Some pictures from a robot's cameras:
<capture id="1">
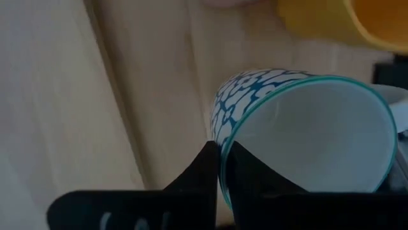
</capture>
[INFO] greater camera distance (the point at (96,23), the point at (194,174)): The point at (96,23).
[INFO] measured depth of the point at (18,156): 181 millimeters.
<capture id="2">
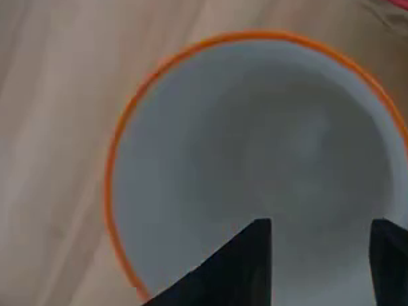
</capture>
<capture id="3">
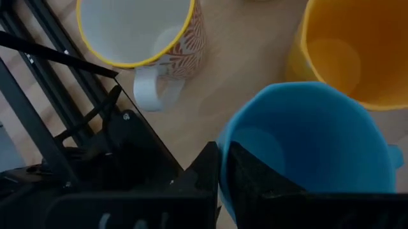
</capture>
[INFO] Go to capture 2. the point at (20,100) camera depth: 328 millimeters.
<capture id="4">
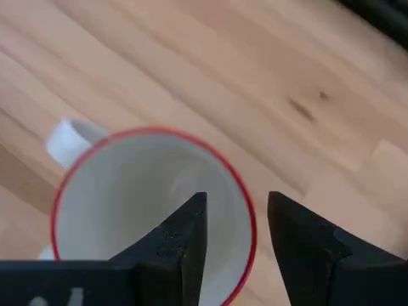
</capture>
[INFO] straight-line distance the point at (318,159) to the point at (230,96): 85 millimeters.
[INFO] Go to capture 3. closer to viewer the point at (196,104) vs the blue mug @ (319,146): The blue mug @ (319,146).
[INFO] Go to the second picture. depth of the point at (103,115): 303 millimeters.
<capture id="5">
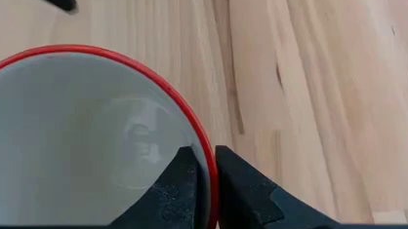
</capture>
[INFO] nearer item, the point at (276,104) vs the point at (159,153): The point at (159,153).
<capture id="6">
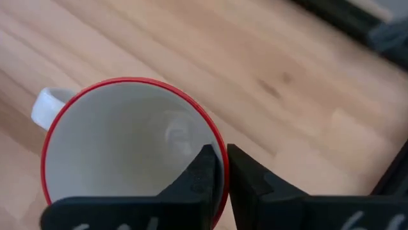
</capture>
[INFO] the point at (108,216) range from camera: 35 millimeters.
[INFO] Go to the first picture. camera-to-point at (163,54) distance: 199 millimeters.
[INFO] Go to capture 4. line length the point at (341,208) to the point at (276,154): 67 millimeters.
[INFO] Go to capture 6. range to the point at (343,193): 202 millimeters.
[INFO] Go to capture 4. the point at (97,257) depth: 146 millimeters.
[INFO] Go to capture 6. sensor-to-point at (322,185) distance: 203 millimeters.
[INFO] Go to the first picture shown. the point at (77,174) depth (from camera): 191 millimeters.
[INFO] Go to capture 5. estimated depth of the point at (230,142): 264 millimeters.
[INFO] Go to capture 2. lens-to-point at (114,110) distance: 300 millimeters.
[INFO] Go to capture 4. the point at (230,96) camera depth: 220 millimeters.
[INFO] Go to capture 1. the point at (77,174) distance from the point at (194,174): 171 millimeters.
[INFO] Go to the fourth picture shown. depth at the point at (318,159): 214 millimeters.
